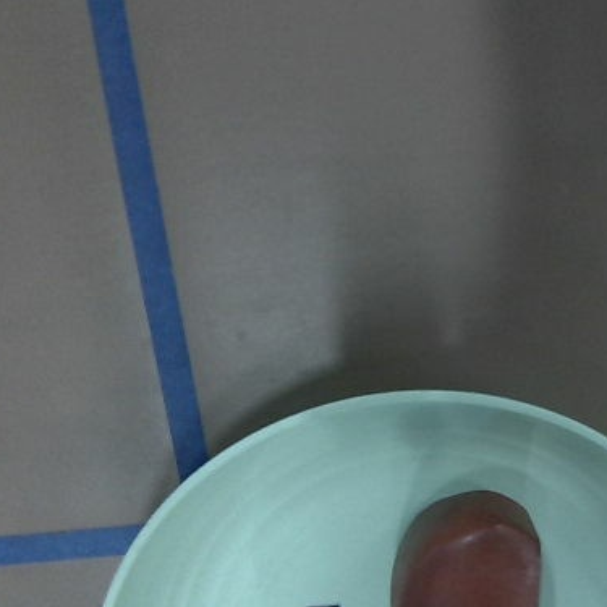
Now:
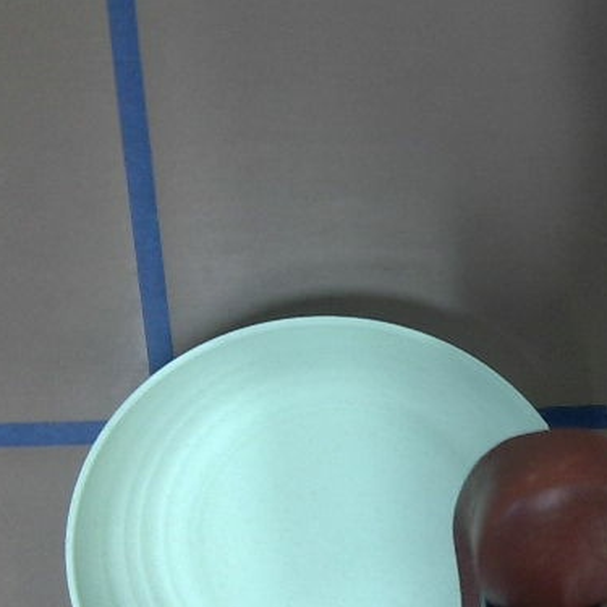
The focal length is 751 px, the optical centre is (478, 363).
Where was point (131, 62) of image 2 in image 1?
[128, 75]
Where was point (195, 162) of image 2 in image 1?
[217, 199]
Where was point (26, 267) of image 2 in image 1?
[11, 345]
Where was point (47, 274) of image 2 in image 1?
[39, 351]
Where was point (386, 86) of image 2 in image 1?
[456, 88]
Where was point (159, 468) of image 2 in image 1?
[196, 582]
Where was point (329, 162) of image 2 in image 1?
[387, 189]
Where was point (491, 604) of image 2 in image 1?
on the gripper
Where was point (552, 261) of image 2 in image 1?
out of view
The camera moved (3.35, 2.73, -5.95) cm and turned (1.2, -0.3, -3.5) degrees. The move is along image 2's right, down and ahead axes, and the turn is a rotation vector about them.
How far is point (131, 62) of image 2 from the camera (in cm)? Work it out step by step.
Same point in image 1: (128, 75)
Lens distortion: small
Without the rotation = (128, 75) rotated by (-1.2, 0.3, 3.5) degrees = (153, 73)
Disparity in x = 153 − 131 = 22 px
Pixels from centre = 153 − 478 = -325 px
Depth = (focal length × move right − pixels from centre × move ahead) ÷ disparity = (751 × 3.35 − (-325) × (-5.95)) ÷ 22 = (2515.85 − 1933.75) ÷ 22 = 582.1 ÷ 22 = 26.5 cm
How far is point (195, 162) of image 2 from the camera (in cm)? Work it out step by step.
Same point in image 1: (217, 199)
Lens distortion: small
Without the rotation = (217, 199) rotated by (-1.2, 0.3, 3.5) degrees = (233, 200)
Disparity in x = 233 − 195 = 38 px
Pixels from centre = 233 − 478 = -245 px
Depth = (focal length × move right − pixels from centre × move ahead) ÷ disparity = (751 × 3.35 − (-245) × (-5.95)) ÷ 38 = (2515.85 − 1457.75) ÷ 38 = 1058.1 ÷ 38 = 27.8 cm
